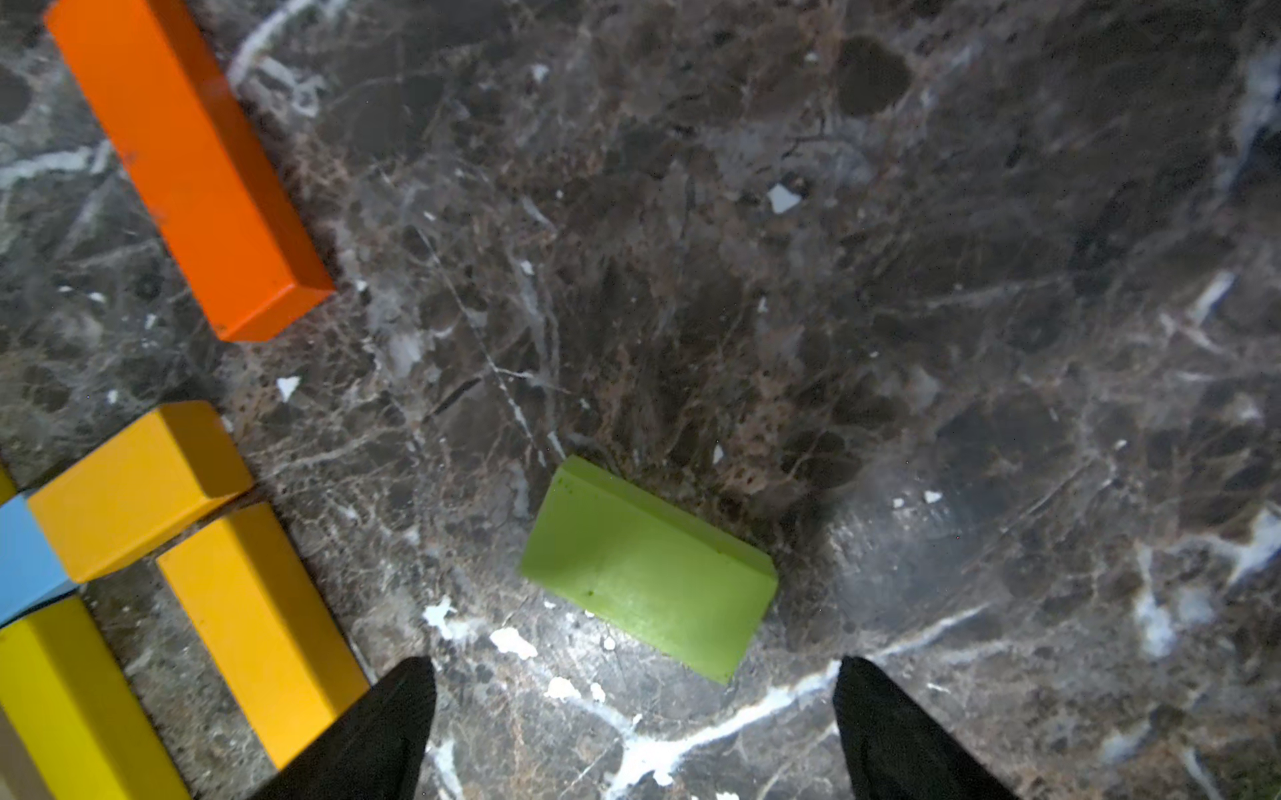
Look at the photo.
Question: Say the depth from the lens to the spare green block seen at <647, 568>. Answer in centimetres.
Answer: Depth: 11.3 centimetres.

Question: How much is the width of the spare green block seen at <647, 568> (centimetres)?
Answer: Probably around 3.3 centimetres.

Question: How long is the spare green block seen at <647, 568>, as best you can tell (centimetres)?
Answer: It measures roughly 6.0 centimetres.

